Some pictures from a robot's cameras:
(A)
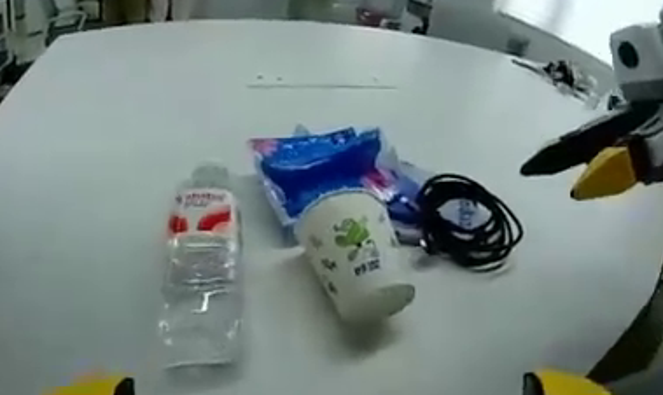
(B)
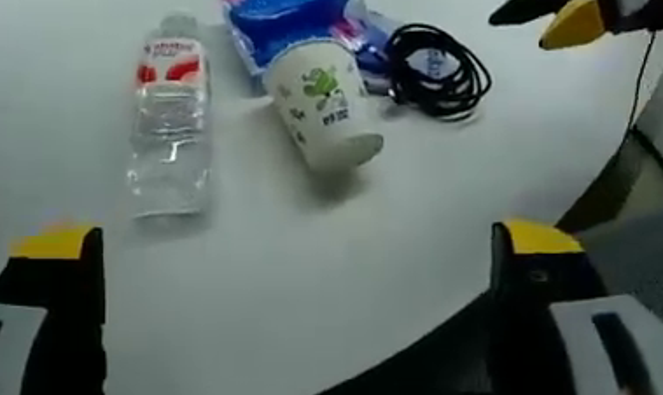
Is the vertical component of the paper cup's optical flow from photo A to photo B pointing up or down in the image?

up

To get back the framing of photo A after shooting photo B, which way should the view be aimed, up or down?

up

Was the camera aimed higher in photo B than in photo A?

no

